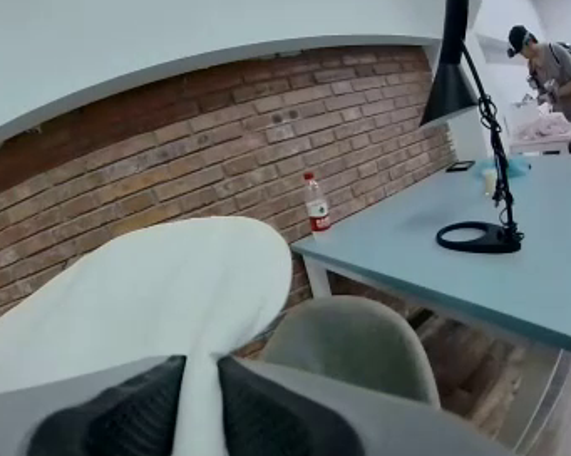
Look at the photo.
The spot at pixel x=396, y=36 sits 40 inches from the camera.
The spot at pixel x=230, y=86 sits 31 inches from the camera.
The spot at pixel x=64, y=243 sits 22 inches from the camera.
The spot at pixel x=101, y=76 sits 19 inches from the camera.
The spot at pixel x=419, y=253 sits 24 inches from the camera.
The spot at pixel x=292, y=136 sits 36 inches from the camera.
